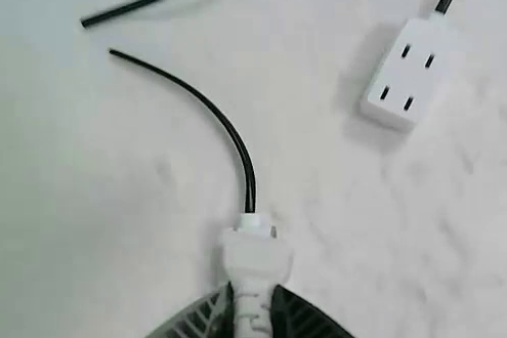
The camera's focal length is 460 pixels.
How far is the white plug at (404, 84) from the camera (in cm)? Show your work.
Real size ≈ 5.9 cm
Edges: (381, 123), (445, 20)
Apparent size = sqrt((445 - 381)^2 + (123 - 20)^2) = 121 px
Distance from the camera = focal length * real size / apparent size = 460 * 5.9 / 121 = 22.4 cm
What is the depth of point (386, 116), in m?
0.232
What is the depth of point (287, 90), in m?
0.243
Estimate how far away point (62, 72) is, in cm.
26.5
